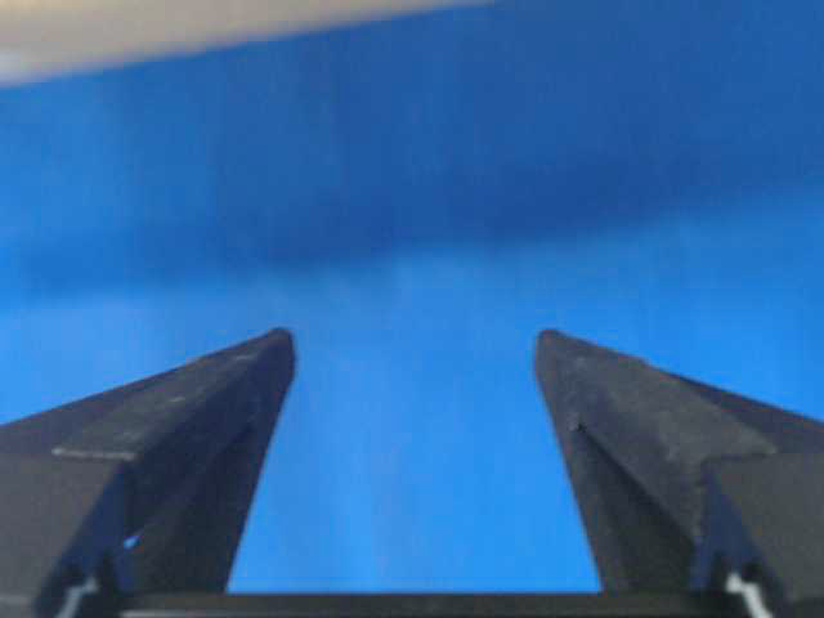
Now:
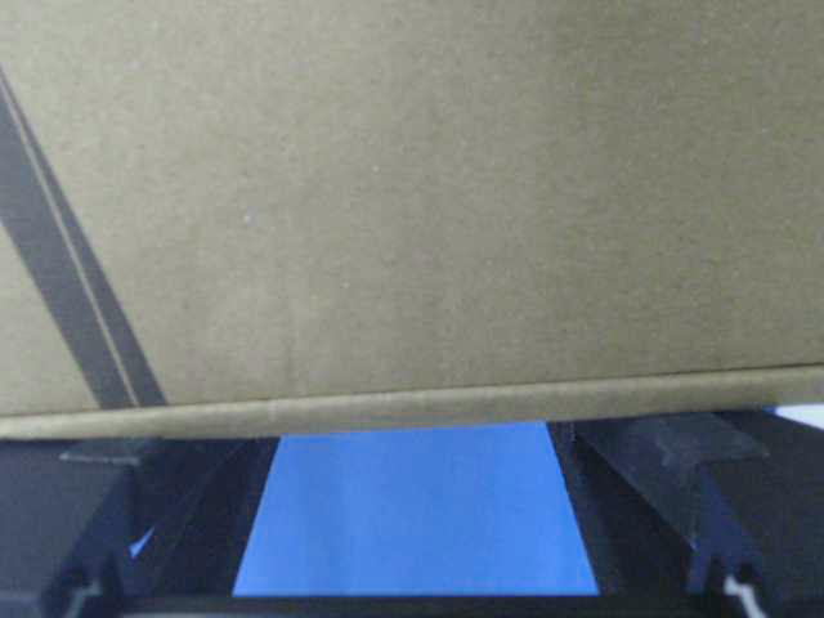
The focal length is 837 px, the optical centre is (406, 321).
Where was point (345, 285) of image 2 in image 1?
out of view
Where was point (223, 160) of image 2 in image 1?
out of view
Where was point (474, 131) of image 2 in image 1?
out of view
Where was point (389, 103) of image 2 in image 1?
out of view
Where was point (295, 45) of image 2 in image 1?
out of view
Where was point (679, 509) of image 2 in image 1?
on the gripper
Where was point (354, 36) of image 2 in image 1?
out of view
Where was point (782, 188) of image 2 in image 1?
out of view
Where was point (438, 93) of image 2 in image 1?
out of view
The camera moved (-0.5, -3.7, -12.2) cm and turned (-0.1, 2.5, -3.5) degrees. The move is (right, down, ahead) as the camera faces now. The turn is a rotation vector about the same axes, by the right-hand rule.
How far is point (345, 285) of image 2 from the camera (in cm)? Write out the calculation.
Same point in image 1: out of view, so can't triangulate
Depth ≈ 9.5 cm
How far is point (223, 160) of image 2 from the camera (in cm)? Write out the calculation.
Same point in image 1: out of view, so can't triangulate
Depth ≈ 8.9 cm
